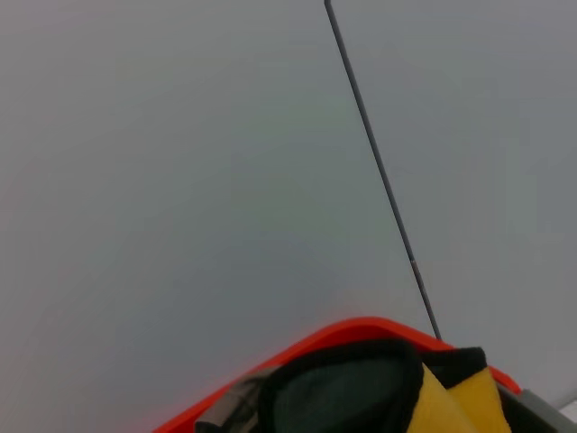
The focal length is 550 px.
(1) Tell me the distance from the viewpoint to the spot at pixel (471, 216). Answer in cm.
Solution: 44.7 centimeters
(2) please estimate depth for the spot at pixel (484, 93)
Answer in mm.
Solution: 424 millimeters
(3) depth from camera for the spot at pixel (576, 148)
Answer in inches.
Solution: 18.3 inches
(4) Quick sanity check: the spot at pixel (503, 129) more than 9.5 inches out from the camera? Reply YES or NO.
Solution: YES
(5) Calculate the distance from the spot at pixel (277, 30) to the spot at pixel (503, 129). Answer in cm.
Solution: 20.0 centimeters
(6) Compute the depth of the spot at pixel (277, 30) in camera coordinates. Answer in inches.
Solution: 14.3 inches
